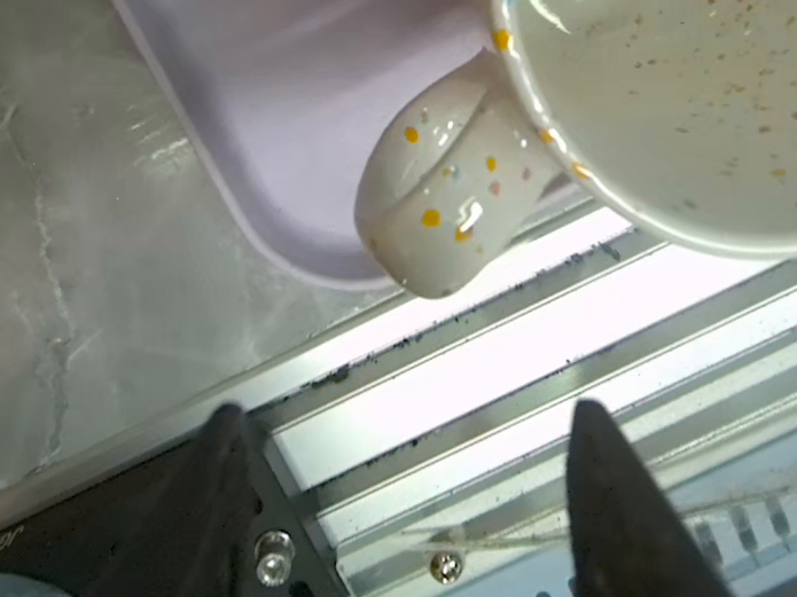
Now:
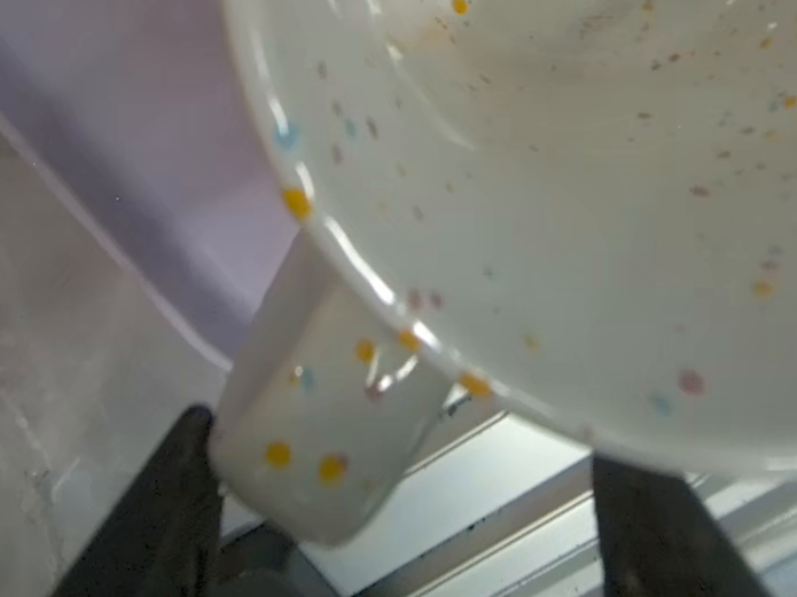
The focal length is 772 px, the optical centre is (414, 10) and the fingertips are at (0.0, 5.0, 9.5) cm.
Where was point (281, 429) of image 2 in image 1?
[437, 202]
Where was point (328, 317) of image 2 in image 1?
[478, 131]
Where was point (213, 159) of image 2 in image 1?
[282, 86]
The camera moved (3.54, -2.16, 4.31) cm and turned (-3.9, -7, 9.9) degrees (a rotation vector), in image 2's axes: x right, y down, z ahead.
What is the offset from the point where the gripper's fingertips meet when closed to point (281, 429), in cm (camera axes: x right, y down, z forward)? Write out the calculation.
In image 1: (437, 202)
Lens distortion: small
With the camera's turn undone = (437, 202) rotated by (3.9, 7, -9.9) degrees = (559, 135)
Shift in y = 135 - 429 = -294 px
Pixels from centre = 135 - 10 = 125 px
Depth = (focal length * move down - pixels from centre * move ahead) / shift = (772 * (-2.16) - 125 * 4.31) / (-294) = (-1667.52 - 538.75) / (-294) = -2206.27 / (-294) = 7.5 cm
Right of the camera: about -1.3 cm
Down from the camera: about 3.8 cm
From the fingertips = (right, down, depth) - fingertips = (-1.3, 3.8, 7.5) - (0.0, 5.0, 9.5) = (-1.3, -1.2, -2.0) cm
If I closed now, would that point be between the fingertips? no
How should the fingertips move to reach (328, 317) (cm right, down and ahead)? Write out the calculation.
In image 1: (478, 131)
Lens distortion: small
With the camera's turn undone = (478, 131) rotated by (3.9, 7, -9.9) degrees = (589, 59)
Shift in x = 589 - 328 = 261 px
Pixels from centre = 589 - 414 = 175 px
Depth = (focal length * move right - pixels from centre * move ahead) / shift = (772 * 3.54 - 175 * 4.31) / 261 = (2732.88 - 754.25) / 261 = 1978.63 / 261 = 7.6 cm
Right of the camera: about -0.8 cm
Down from the camera: about 2.8 cm
From the fingertips = (right, down, depth) - fingertips = (-0.8, 2.8, 7.6) - (0.0, 5.0, 9.5) = (-0.8, -2.2, -1.9) cm
If I closed now, would that point be between the fingertips? no
